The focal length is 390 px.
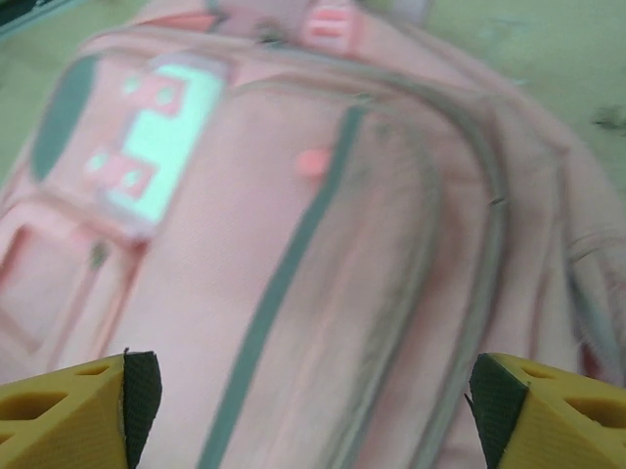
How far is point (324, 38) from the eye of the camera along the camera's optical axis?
239mm

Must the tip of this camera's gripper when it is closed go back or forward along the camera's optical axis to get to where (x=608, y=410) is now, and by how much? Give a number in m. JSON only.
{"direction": "back", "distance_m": 0.024}

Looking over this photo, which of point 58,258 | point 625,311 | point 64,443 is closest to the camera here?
point 64,443

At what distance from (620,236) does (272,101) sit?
0.184 metres

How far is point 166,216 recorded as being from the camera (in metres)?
0.223

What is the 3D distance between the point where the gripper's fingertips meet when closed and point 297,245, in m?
0.092

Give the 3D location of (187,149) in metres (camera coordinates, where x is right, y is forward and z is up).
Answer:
(-0.075, 0.234, 0.051)

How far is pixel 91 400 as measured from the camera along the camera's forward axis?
2.71 inches

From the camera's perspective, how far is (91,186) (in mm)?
268

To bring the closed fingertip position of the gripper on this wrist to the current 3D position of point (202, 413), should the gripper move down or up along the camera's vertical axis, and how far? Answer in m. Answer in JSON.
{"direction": "down", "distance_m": 0.052}

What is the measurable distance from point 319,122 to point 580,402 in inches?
6.14

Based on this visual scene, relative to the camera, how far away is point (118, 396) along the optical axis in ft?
0.255

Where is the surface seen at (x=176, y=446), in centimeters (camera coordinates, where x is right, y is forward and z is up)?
(-6.4, 18.3, -10.3)

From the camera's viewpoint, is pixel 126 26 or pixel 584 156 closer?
pixel 584 156

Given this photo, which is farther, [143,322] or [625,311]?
[143,322]

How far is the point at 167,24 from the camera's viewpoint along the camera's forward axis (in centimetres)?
27.9

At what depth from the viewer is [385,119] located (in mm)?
179

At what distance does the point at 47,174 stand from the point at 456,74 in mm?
297

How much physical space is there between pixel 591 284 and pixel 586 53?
12.9 centimetres

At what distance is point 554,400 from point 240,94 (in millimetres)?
204

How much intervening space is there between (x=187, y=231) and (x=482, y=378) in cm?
16.8

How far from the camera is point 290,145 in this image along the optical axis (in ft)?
0.645

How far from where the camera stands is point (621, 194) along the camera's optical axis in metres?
0.188

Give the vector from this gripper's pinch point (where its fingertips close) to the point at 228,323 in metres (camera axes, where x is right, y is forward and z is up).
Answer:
(-0.040, 0.091, -0.010)

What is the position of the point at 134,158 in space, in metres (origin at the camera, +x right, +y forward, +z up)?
(-0.117, 0.255, 0.049)

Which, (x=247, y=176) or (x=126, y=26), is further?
(x=126, y=26)

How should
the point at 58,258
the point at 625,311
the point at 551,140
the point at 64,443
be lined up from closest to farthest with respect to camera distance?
the point at 64,443
the point at 625,311
the point at 551,140
the point at 58,258
